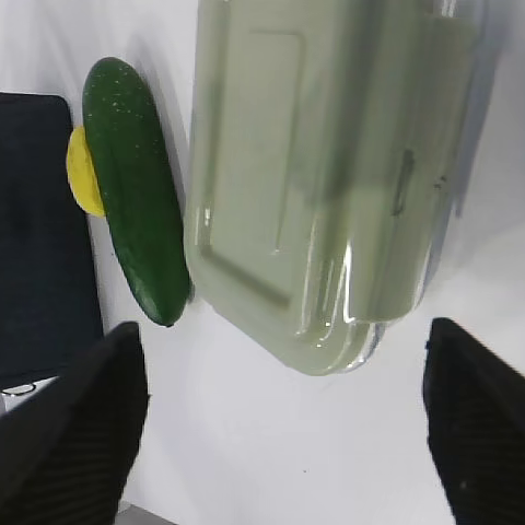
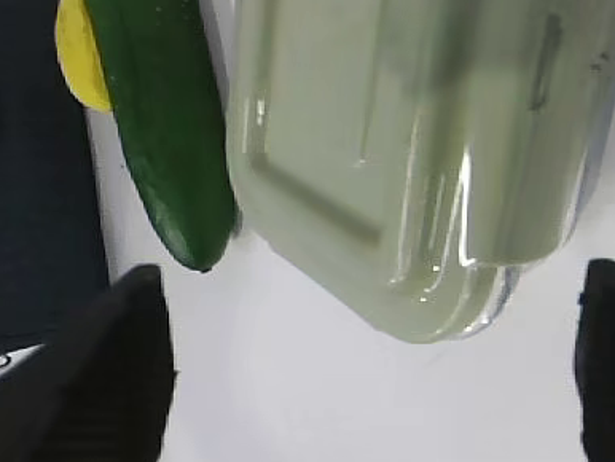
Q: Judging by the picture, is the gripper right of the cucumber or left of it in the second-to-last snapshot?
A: right
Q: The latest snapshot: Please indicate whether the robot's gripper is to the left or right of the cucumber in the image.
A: right
